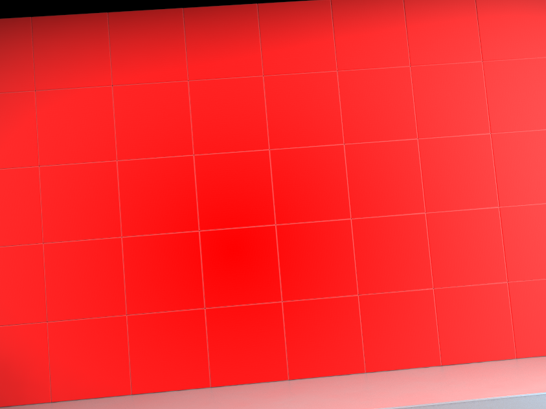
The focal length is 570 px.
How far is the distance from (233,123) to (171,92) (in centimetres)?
46

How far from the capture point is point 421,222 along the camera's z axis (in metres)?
3.83

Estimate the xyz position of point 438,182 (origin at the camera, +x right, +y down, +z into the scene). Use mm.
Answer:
(1100, -145, 3855)

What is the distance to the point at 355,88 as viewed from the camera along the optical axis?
3867 mm

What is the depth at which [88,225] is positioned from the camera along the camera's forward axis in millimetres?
3673

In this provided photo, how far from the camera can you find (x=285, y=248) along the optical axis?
3750 millimetres

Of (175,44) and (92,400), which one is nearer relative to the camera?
(92,400)

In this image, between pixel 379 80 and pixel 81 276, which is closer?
pixel 81 276

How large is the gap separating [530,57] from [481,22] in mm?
406

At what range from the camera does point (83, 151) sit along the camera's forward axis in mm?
3707

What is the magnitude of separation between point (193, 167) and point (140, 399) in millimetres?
1484

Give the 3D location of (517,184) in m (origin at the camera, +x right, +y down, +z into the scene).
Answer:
(1.64, -0.14, 3.89)

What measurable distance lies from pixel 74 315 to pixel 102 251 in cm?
44

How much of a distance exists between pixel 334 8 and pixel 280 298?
1.98 m

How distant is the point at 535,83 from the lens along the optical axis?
3958 mm

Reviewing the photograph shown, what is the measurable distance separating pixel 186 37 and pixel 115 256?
5.00ft

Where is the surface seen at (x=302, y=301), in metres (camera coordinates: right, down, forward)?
(0.19, 0.63, 3.73)

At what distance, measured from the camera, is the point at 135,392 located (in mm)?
3609

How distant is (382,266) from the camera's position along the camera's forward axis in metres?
3.78

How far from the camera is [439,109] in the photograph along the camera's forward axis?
390cm
